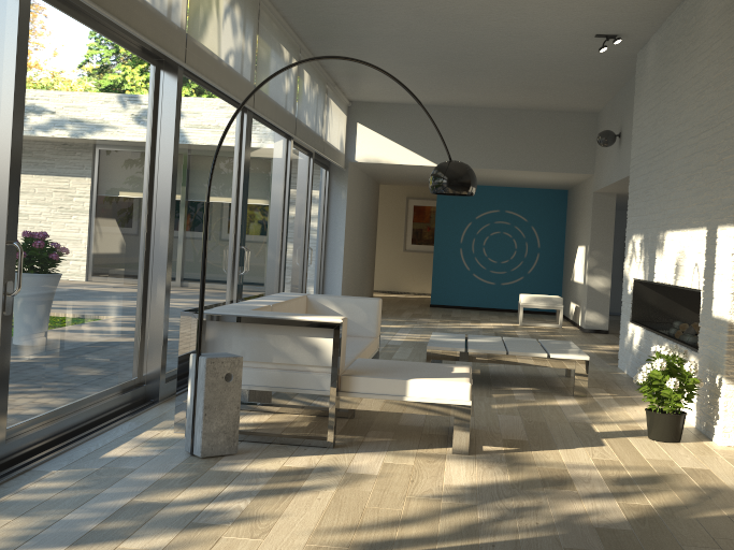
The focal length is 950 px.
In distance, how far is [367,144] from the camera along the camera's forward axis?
13.4m

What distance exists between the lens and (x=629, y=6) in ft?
24.4

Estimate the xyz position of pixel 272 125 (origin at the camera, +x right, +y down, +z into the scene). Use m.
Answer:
(-0.87, -1.38, 8.79)

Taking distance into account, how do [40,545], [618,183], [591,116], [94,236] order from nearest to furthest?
[40,545] < [94,236] < [618,183] < [591,116]

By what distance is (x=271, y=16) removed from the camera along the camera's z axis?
817cm

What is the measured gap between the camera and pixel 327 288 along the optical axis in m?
13.5

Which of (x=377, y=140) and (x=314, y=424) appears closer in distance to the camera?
(x=314, y=424)

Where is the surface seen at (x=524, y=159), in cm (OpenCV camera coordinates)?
(220, -161, 1318)

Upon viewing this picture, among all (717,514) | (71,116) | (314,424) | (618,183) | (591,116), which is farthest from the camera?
(591,116)

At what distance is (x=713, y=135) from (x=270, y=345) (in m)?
3.16

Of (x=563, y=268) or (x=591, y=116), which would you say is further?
(x=563, y=268)

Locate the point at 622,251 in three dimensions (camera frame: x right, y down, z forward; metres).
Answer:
(4.73, -0.43, 17.49)

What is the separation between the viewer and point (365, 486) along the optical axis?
4.17 metres

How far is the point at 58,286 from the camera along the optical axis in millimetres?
4658

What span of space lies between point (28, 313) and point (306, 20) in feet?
16.6

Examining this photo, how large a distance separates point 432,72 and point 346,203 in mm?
3142

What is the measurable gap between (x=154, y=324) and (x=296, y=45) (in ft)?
14.3

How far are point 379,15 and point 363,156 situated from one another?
519 centimetres

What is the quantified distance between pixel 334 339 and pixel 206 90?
257cm

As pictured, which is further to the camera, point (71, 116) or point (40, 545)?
point (71, 116)

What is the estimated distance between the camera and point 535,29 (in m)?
8.40

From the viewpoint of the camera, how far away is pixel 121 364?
5596mm

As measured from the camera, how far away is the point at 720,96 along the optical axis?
232 inches
